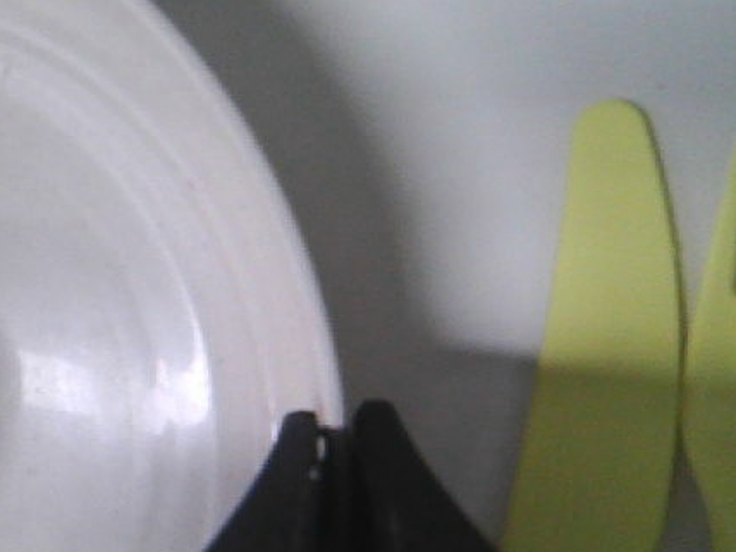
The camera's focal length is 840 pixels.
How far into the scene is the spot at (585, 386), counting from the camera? 13.2 centimetres
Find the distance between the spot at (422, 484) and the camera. 9.2 centimetres
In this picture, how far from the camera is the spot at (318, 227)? 15.4 centimetres
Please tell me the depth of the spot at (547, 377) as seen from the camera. 13.4 centimetres
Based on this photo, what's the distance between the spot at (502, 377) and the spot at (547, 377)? 0.8 centimetres
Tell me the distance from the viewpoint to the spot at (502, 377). 13.9 centimetres
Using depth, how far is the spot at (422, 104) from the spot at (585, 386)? 5.7 centimetres
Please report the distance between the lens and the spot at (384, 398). 14.5 centimetres
